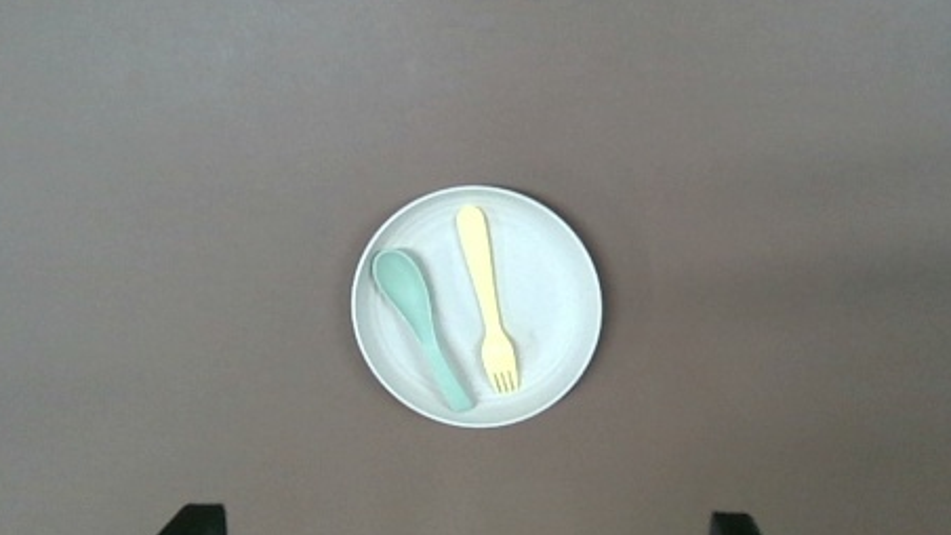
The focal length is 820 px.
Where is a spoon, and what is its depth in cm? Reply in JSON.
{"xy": [396, 272], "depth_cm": 65.3}
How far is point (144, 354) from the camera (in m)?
0.685
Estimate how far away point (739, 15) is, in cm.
62.0
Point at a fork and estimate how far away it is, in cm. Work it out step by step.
Location: (499, 354)
Endpoints: (470, 204), (505, 392)
Apparent size = sqrt((505 - 470)^2 + (392 - 204)^2) = 191 px
Actual size: about 15.9 cm
Distance from the camera = focal length * actual size / apparent size = 820 * 15.9 / 191 = 68.3 cm
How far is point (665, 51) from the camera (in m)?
0.627
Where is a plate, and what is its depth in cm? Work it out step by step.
Location: (550, 298)
Endpoints: (352, 306), (600, 306)
Apparent size = 600 - 352 = 248 px
Actual size: about 20.1 cm
Distance from the camera = focal length * actual size / apparent size = 820 * 20.1 / 248 = 66.5 cm
